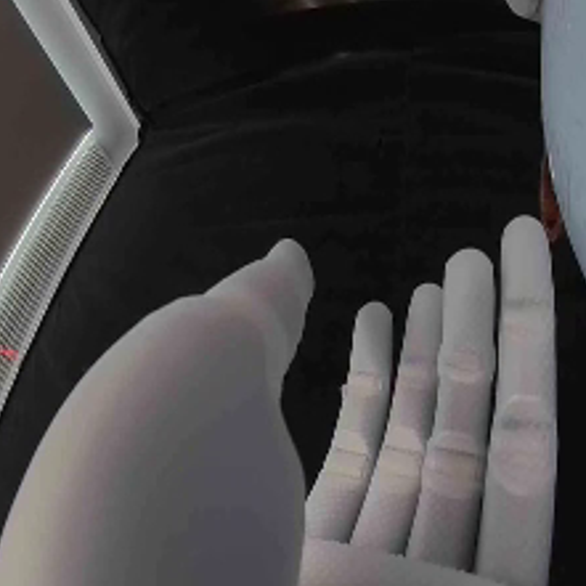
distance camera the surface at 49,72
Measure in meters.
Maybe 1.136m.

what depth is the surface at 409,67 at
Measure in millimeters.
The surface at 409,67 sits about 1145mm away.

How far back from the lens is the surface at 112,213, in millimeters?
Around 1355mm.

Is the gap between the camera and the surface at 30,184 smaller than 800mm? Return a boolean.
false

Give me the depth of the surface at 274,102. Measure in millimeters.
1293mm or so.

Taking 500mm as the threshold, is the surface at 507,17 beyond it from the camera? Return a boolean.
true

